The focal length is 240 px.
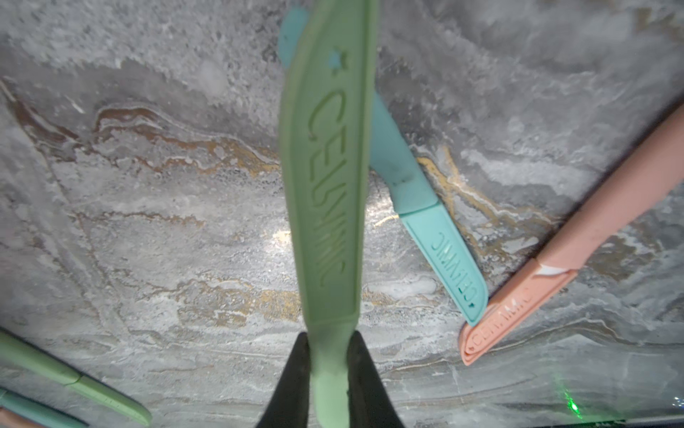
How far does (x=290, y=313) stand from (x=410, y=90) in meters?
0.138

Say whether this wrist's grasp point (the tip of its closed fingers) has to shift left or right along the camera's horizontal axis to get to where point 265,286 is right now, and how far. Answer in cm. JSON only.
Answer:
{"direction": "left", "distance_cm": 4.2}

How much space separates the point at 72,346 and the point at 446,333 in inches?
11.58

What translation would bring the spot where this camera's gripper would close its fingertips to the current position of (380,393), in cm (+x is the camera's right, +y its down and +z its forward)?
(1.3, -0.4, -3.0)

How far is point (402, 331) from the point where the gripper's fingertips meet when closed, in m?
0.082

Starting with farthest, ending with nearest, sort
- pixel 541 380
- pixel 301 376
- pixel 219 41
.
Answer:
pixel 541 380, pixel 219 41, pixel 301 376

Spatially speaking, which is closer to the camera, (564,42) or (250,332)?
(564,42)

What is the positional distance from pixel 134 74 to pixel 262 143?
57 millimetres

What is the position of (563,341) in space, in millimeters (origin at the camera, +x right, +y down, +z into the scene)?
(148, 79, 152)

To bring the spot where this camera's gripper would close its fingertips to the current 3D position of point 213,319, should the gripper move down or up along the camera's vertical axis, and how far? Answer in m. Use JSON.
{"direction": "down", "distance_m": 0.022}

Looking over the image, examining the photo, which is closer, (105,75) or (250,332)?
(105,75)

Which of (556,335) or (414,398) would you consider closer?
(556,335)

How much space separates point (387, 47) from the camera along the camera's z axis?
0.088 meters

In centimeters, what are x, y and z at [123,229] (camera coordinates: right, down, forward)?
(-11.9, 1.1, 13.7)

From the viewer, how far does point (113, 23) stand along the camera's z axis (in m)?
0.091

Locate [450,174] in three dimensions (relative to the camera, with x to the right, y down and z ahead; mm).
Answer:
(54, -15, 108)

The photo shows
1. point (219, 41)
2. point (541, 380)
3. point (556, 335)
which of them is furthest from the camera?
point (541, 380)

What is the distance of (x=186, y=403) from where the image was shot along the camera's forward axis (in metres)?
0.229

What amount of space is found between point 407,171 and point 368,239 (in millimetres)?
41

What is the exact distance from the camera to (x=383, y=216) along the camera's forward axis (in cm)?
12.0

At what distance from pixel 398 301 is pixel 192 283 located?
130 millimetres

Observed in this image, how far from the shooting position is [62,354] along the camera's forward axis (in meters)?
0.205

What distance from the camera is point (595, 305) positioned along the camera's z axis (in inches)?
5.38

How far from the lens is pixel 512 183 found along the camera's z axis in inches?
4.23

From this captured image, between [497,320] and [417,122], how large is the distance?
0.120m

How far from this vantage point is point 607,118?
9.3 centimetres

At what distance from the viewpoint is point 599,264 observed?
124mm
